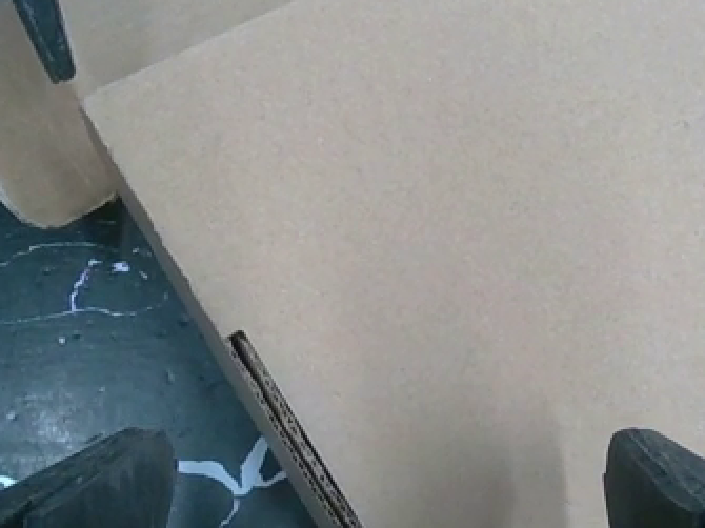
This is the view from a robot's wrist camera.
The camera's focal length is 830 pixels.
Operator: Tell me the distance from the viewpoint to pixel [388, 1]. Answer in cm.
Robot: 20 centimetres
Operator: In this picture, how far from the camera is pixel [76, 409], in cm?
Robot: 23 centimetres
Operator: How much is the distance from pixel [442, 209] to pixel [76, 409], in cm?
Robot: 12 centimetres
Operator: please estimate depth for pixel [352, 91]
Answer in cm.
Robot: 19 centimetres
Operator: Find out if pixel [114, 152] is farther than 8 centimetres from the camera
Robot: Yes
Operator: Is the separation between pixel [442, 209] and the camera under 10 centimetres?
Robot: No
